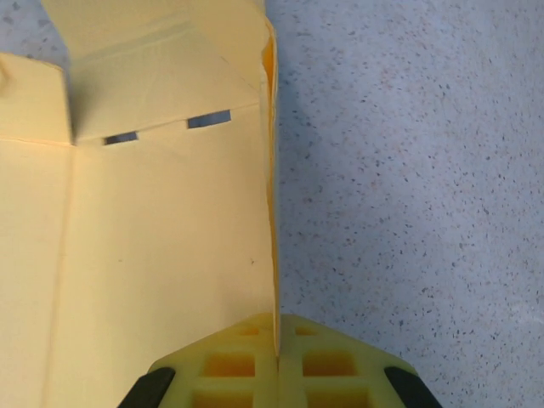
> Give the depth of the paper box seen at (x=153, y=255) relative to the camera.
A: 271 millimetres B: 155 millimetres C: 89 millimetres D: 51 millimetres
B
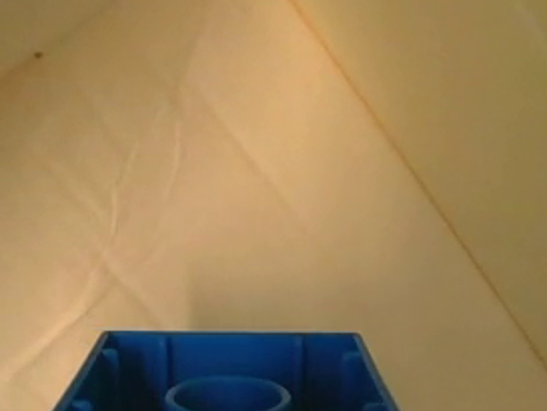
> Give the depth of pixel (x=463, y=259) relative to the camera.
A: 103 millimetres B: 289 millimetres C: 205 millimetres D: 146 millimetres
D
